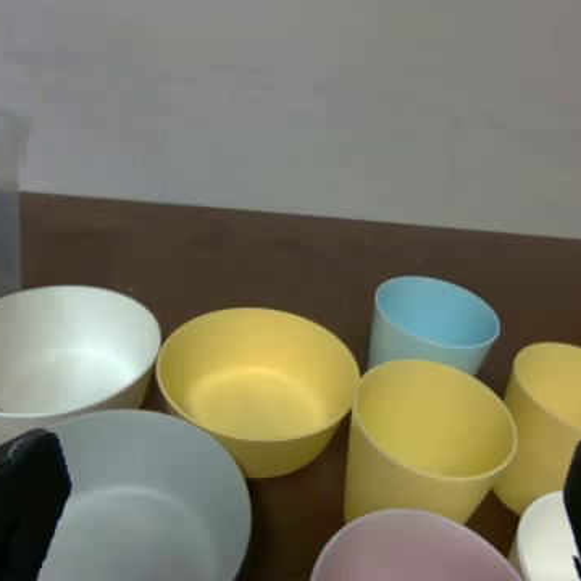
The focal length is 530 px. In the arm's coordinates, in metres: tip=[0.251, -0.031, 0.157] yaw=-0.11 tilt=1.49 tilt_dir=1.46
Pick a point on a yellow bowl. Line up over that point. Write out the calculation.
Yellow bowl: at (257, 372)
Where the gripper would land: below the picture
Error right in the picture: about -0.023 m
Error up in the picture: about 0.226 m
Picture right, in the arm's axes = (cos(yaw), sin(yaw)) = (cos(-0.11), sin(-0.11)) = (0.994, -0.110)
Picture up, in the arm's axes = (-sin(yaw), cos(yaw)) = (0.110, 0.994)
Move = error right * picture right + error up * picture up = -0.023 * (0.994, -0.110) + 0.226 * (0.110, 0.994) = (0.002, 0.227) m
New position = tip + move = (0.251, -0.031) + (0.002, 0.227) = (0.253, 0.196) m
Distance to move = sqrt(0.002^2 + 0.227^2) = 0.227 m
Lined up already (within 0.02 m)? 0.227 >= 0.02, so no
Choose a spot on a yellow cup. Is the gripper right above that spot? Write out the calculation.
Yellow cup: at (433, 434)
Where the gripper would land: below the picture
Error right in the picture: about 0.078 m
Error up in the picture: about 0.143 m
Picture right, in the arm's axes = (cos(yaw), sin(yaw)) = (cos(-0.11), sin(-0.11)) = (0.994, -0.110)
Picture up, in the arm's axes = (-sin(yaw), cos(yaw)) = (0.110, 0.994)
Move = error right * picture right + error up * picture up = 0.078 * (0.994, -0.110) + 0.143 * (0.110, 0.994) = (0.093, 0.134) m
New position = tip + move = (0.251, -0.031) + (0.093, 0.134) = (0.344, 0.103) m
Distance to move = sqrt(0.093^2 + 0.134^2) = 0.163 m
Lined up (within 0.02 m)? 0.163 >= 0.02, so no
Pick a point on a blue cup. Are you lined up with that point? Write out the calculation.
Blue cup: at (436, 323)
Where the gripper would land: below the picture
Error right in the picture: about 0.094 m
Error up in the picture: about 0.232 m
Picture right, in the arm's axes = (cos(yaw), sin(yaw)) = (cos(-0.11), sin(-0.11)) = (0.994, -0.110)
Picture up, in the arm's axes = (-sin(yaw), cos(yaw)) = (0.110, 0.994)
Move = error right * picture right + error up * picture up = 0.094 * (0.994, -0.110) + 0.232 * (0.110, 0.994) = (0.119, 0.220) m
New position = tip + move = (0.251, -0.031) + (0.119, 0.220) = (0.370, 0.189) m
Distance to move = sqrt(0.119^2 + 0.220^2) = 0.250 m
Lined up (within 0.02 m)? 0.250 >= 0.02, so no
